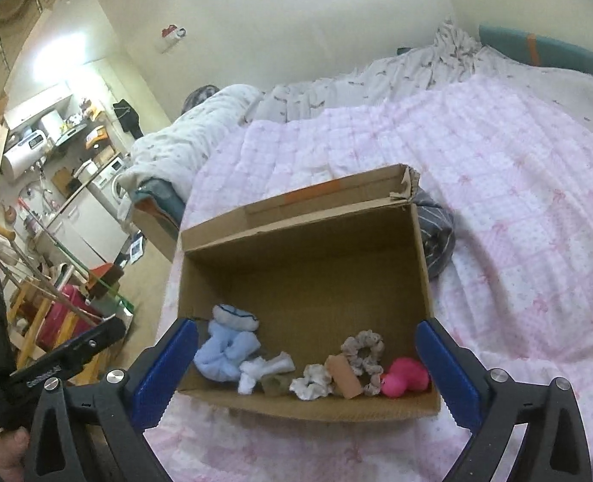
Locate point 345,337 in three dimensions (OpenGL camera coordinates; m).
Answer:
(0.057, -0.114, -0.294)

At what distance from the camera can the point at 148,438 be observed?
0.28m

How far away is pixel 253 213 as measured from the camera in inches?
18.86

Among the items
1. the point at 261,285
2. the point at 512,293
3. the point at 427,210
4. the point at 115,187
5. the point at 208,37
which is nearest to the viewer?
the point at 512,293

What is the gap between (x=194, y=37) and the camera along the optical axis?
1221 mm

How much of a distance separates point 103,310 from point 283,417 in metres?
1.89

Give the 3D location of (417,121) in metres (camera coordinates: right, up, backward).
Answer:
(0.322, 0.327, -0.607)

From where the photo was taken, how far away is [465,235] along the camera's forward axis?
0.32 meters

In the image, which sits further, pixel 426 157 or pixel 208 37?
pixel 208 37

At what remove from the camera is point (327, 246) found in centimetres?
30.5

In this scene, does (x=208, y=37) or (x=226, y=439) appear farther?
(x=208, y=37)

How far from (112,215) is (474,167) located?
120.80 inches

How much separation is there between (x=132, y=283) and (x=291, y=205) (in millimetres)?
1942

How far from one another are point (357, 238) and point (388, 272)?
0.06 meters

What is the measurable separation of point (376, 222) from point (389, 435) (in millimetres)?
219

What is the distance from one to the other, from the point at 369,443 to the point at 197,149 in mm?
840

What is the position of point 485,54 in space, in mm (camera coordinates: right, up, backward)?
(897, 916, -780)

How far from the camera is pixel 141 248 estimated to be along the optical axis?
7.086ft

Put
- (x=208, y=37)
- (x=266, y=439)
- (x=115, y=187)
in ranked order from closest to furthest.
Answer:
(x=266, y=439), (x=208, y=37), (x=115, y=187)

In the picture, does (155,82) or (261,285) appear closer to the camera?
(261,285)

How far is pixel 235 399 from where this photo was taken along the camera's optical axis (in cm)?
25.1

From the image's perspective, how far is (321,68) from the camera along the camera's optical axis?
4.515 ft

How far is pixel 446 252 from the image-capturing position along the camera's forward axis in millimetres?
296
